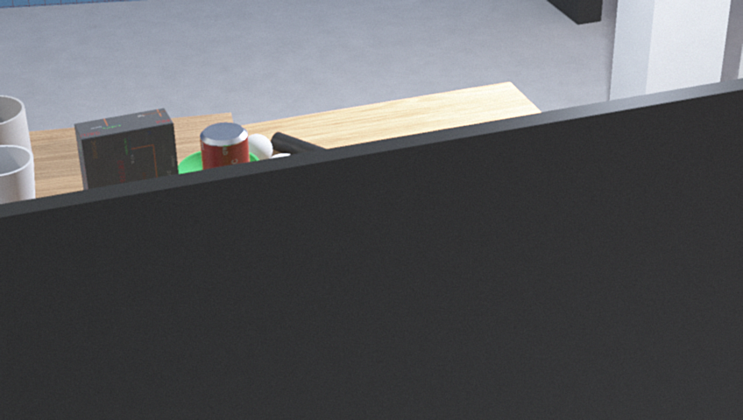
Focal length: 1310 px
[INFO] farther item, the spot at (284, 145) vs the spot at (150, 144): The spot at (284, 145)
[INFO] depth reading for the spot at (244, 411): 1.10 metres
[INFO] viewer distance to the spot at (181, 167): 1.59 metres
[INFO] the spot at (174, 146) distance to camera: 1.35 metres
[INFO] the spot at (91, 179) z distance from camera: 1.33 metres
[INFO] est. distance the spot at (244, 411) to the spot at (150, 144): 0.35 metres
